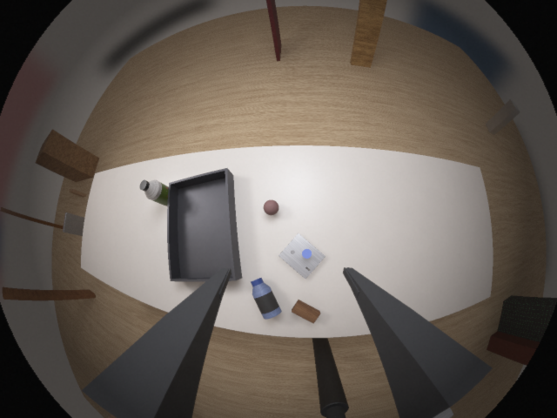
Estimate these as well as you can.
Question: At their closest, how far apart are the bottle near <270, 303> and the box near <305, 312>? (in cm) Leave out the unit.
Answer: 2.3

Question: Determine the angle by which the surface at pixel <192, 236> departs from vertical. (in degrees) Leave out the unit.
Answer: 90

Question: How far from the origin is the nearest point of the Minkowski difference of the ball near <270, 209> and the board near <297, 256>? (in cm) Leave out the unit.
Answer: 7.4

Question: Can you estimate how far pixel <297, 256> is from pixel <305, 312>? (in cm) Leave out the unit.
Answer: 14.1

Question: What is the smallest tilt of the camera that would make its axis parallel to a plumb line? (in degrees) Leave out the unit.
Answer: 15

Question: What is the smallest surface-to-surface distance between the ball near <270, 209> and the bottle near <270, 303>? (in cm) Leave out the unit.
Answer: 15.7

